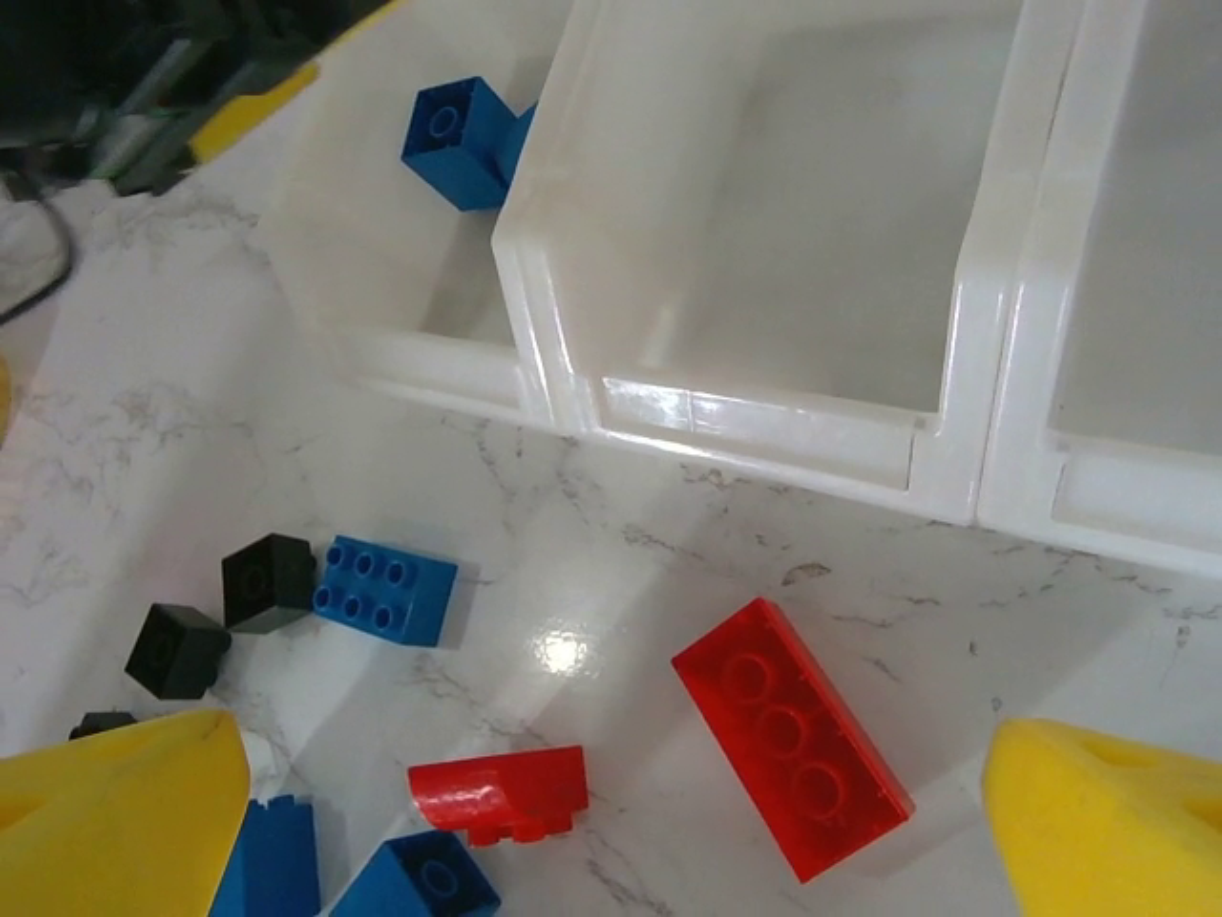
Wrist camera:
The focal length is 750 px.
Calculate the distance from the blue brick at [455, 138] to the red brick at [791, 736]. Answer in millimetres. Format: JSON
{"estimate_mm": 241}

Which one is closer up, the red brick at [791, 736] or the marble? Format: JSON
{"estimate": "red brick"}

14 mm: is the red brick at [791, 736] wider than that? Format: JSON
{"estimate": true}

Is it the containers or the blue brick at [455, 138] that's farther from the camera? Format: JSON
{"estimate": "blue brick"}

